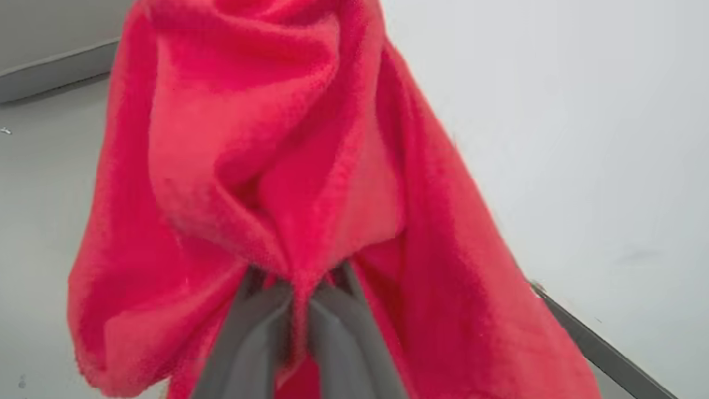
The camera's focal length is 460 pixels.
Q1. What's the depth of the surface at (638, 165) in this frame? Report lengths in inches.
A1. 20.8 inches.

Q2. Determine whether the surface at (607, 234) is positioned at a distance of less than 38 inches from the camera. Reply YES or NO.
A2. YES.

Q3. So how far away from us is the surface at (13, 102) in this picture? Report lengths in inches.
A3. 35.1 inches.

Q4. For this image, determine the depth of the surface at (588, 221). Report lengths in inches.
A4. 23.3 inches.

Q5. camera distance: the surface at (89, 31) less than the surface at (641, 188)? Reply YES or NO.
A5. NO.

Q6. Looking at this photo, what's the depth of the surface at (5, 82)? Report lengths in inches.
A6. 31.2 inches.

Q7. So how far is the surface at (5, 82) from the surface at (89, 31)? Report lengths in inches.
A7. 8.2 inches.

